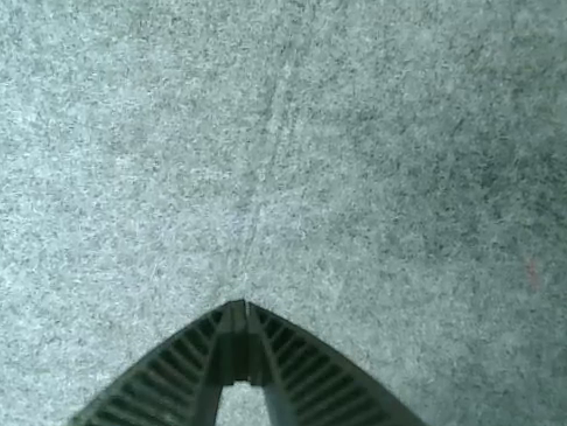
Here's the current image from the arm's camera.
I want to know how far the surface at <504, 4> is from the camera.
22.6 cm
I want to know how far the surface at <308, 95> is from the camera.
23.4 cm
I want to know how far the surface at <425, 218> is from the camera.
23.2 cm
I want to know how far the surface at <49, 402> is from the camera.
24.9 cm
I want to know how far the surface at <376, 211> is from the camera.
23.4 cm
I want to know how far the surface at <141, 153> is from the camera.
24.1 cm
